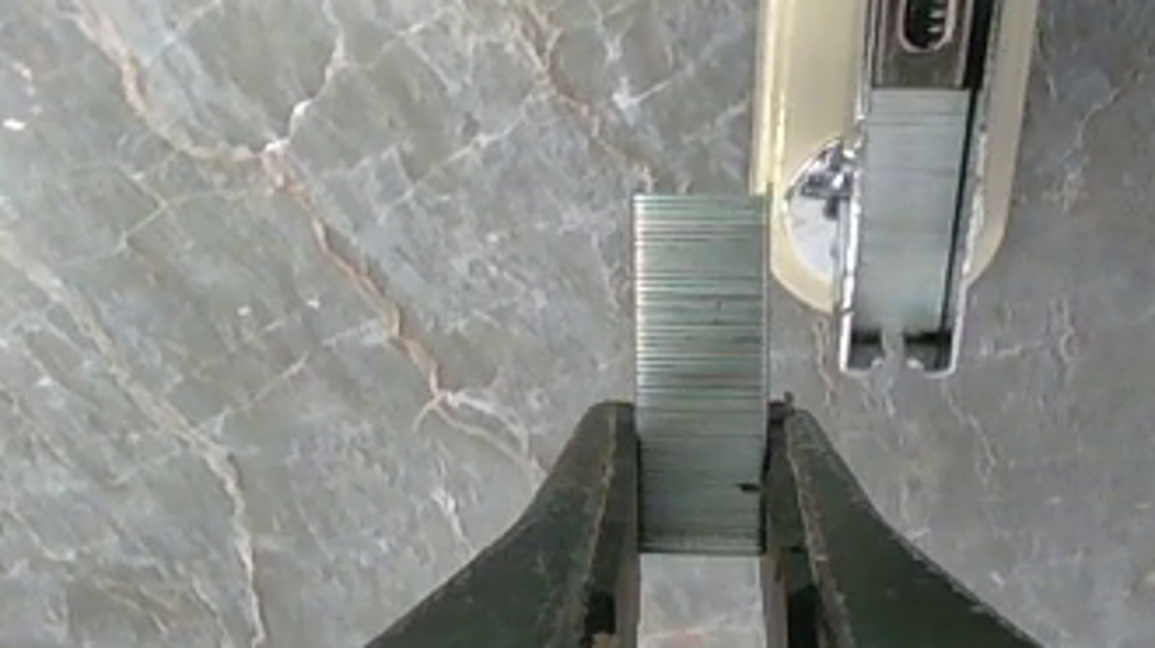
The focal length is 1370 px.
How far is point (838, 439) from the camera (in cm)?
23.4
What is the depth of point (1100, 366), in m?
0.22
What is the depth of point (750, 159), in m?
0.20
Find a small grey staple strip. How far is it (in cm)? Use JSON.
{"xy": [701, 246], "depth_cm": 12.8}
